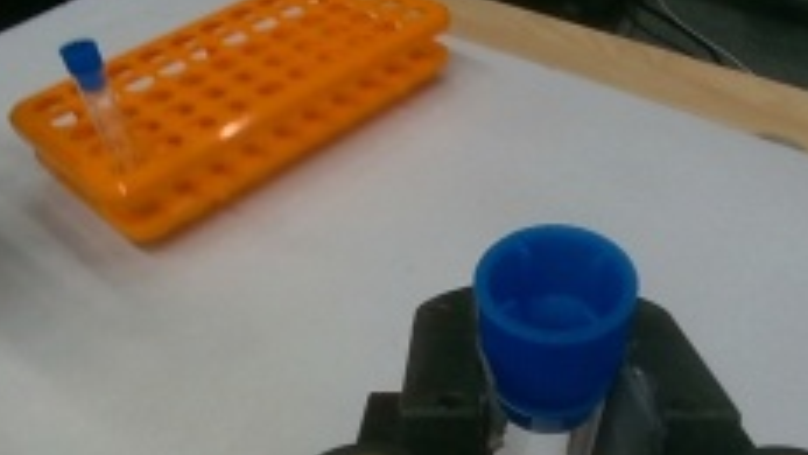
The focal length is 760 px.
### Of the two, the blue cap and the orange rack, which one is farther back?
Probably the orange rack.

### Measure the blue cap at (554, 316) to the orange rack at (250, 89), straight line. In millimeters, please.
Best guess: 381 millimetres.

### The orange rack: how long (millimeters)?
I'd put the orange rack at 245 millimetres.

